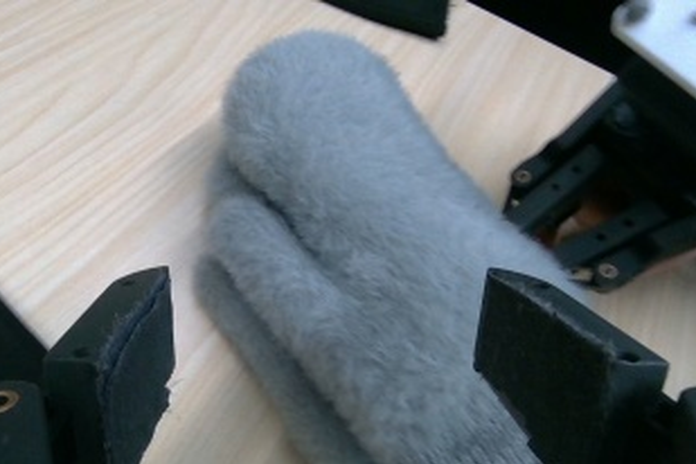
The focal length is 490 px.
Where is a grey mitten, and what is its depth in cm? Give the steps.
Pixel: (359, 237)
Edge pixels: (300, 365), (482, 194)
Apparent size = √((482 − 300)² + (365 − 194)²) = 250 px
Physical size ≈ 9.8 cm
Depth = focal length × physical size ÷ apparent size = 490 × 9.8 ÷ 250 = 19.2 cm
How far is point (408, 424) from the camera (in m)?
0.154
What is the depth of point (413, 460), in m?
0.153
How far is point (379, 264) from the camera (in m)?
0.171
